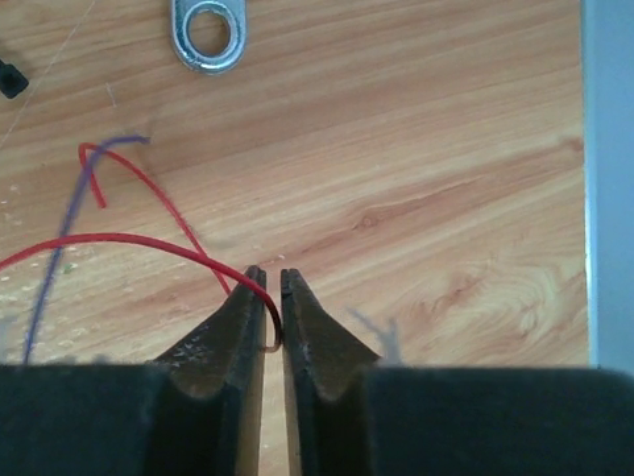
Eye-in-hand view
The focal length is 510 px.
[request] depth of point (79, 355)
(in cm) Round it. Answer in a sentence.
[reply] From where the picture was taken, point (79, 355) is about 18 cm away.
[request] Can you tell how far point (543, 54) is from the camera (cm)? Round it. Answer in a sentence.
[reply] In this image, the depth of point (543, 54) is roughly 26 cm.
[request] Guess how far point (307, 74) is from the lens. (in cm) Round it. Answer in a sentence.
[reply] The z-distance from the camera to point (307, 74) is 20 cm.
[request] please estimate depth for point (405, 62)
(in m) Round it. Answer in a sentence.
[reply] The range from the camera to point (405, 62) is 0.22 m.
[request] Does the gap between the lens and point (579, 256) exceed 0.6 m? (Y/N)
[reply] N
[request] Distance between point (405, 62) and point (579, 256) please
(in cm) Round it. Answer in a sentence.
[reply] Point (405, 62) and point (579, 256) are 17 cm apart.
